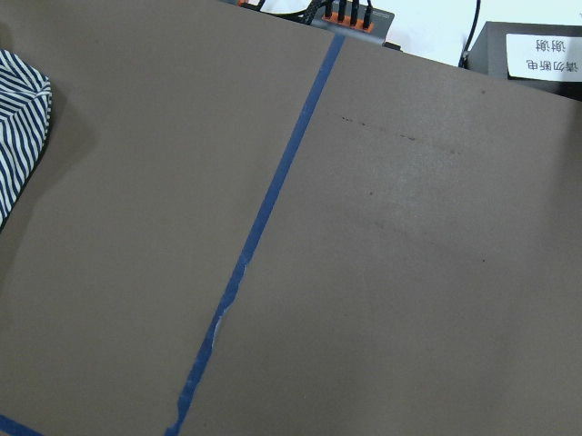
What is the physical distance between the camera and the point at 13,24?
41.4 cm

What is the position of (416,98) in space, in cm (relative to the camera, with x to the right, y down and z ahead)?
(10.9, -10.3, 36.7)

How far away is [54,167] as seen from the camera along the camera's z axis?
0.372m

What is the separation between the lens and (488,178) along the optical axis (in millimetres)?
345

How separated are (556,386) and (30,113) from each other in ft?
1.557

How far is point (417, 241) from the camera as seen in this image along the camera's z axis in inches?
13.20

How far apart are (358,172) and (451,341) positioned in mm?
151

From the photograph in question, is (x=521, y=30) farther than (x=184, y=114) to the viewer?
Yes

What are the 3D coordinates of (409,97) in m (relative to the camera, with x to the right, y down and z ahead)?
(0.103, -0.104, 0.367)

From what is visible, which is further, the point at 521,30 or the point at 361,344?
the point at 521,30

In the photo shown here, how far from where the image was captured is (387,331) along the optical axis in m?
0.319

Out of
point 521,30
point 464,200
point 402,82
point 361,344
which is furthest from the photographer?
point 521,30

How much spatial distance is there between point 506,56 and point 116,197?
38.6 centimetres

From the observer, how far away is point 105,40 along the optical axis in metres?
0.402

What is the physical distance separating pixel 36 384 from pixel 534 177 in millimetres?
427

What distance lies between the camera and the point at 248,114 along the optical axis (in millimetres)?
372

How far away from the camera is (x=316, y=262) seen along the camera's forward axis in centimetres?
33.6

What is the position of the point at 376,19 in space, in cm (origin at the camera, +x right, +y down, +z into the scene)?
(9.6, -22.2, 47.4)

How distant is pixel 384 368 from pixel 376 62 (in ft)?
0.854

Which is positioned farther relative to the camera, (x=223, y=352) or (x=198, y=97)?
(x=198, y=97)

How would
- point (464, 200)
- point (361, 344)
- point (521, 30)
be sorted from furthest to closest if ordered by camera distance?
point (521, 30)
point (464, 200)
point (361, 344)

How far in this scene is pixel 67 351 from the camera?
1.079ft

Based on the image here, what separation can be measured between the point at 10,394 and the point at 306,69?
36.0cm
